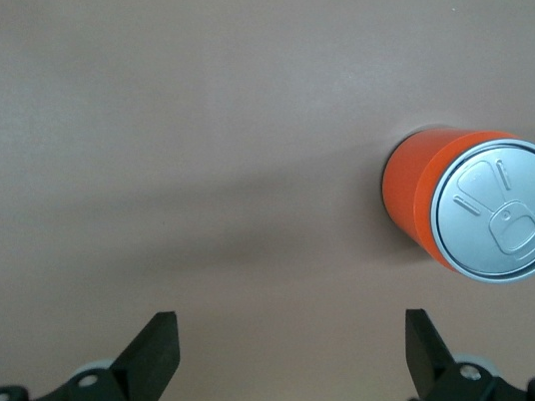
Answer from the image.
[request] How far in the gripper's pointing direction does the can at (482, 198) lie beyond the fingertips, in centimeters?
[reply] 26.7 cm.
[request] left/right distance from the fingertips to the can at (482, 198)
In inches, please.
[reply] Right 7.8 in.
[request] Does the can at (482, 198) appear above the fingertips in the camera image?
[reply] Yes.
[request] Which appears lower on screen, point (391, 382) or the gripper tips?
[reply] Point (391, 382).
